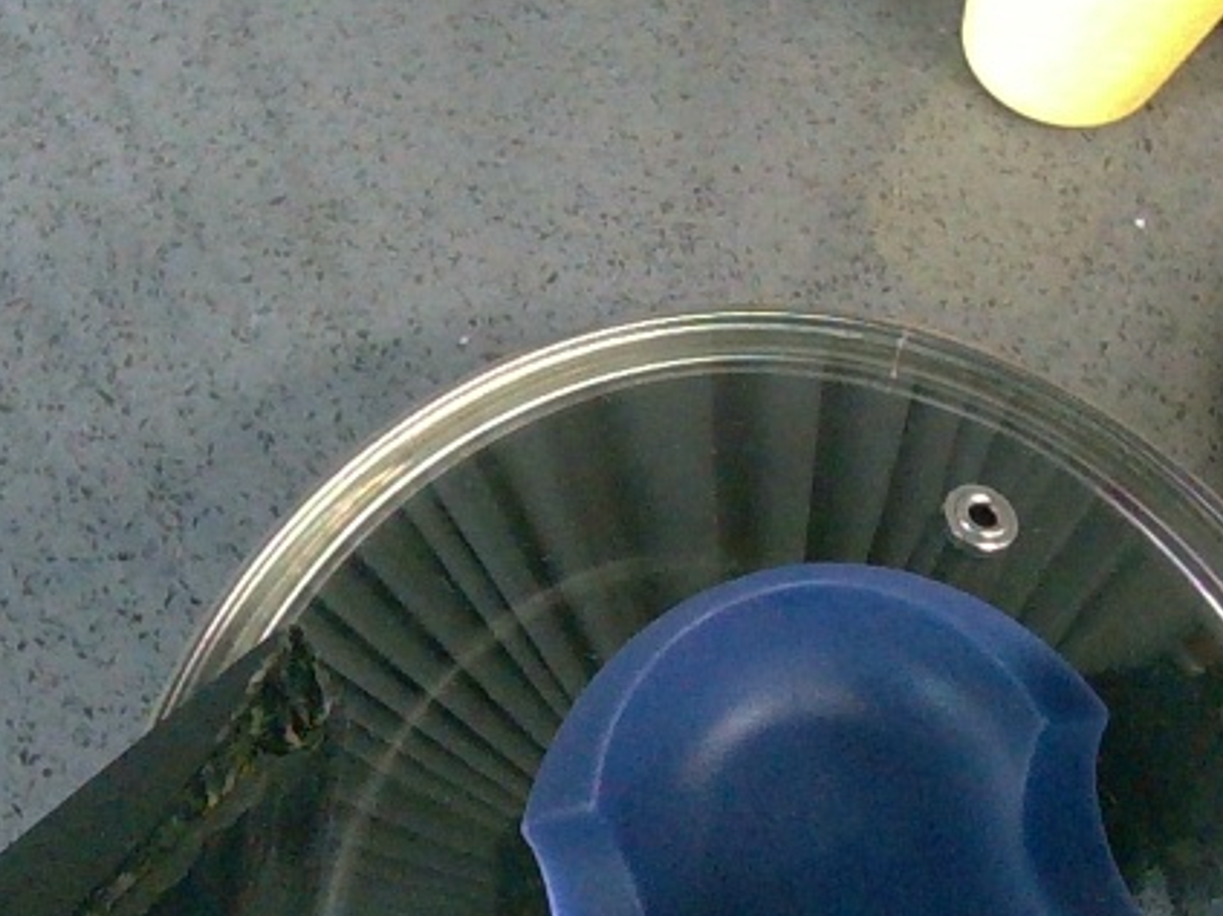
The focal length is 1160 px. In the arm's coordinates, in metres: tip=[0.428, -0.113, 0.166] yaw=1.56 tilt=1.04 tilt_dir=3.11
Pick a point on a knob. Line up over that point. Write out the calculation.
Knob: pixel (854, 848)
Spot straight below the gripper: (769, 666)
Offset right in the picture ≈ 0.008 m
Offset up in the picture ≈ -0.015 m
Picture right, in the arm's axes = (cos(yaw), sin(yaw)) = (cos(1.56), sin(1.56)) = (0.011, 1.000)
Picture up, in the arm's axes = (-sin(yaw), cos(yaw)) = (-1.000, 0.011)
Move = offset right · picture right + offset up · picture up = 0.008 · (0.011, 1.000) + (-0.015) · (-1.000, 0.011) = (0.015, 0.008) m
Target = tip + move = (0.428, -0.113) + (0.015, 0.008) = (0.443, -0.105) m
Length of the move = √(0.015² + 0.008²) = 0.017 m
Lined up already (within 0.02 m)? 0.017 < 0.02, so yes
